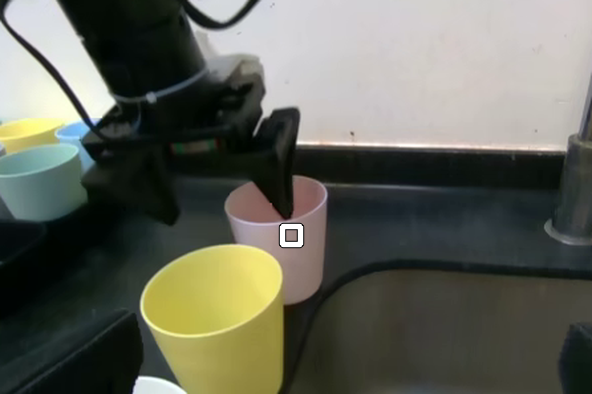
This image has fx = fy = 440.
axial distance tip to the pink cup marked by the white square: 7.2 in
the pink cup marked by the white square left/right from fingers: left by 1.9 in
